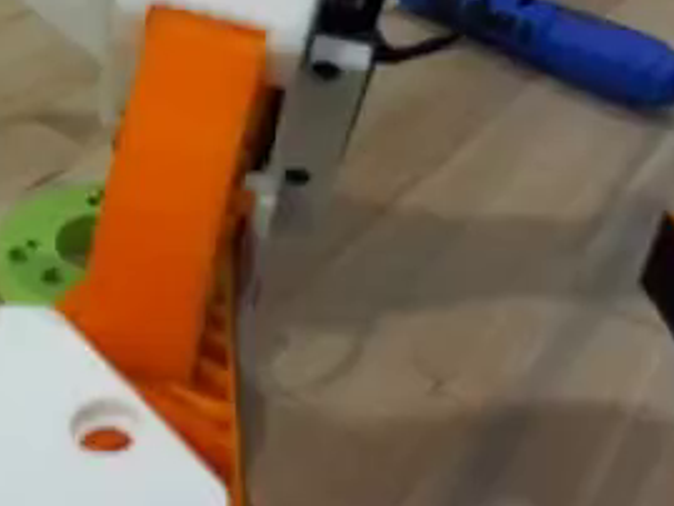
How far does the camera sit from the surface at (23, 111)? 47.9 cm.
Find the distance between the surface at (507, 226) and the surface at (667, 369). 10.6 cm.
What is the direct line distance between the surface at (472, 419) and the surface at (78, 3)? 23.4 cm.
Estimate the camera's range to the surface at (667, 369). 43.9 cm.
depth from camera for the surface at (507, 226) 49.6 cm.
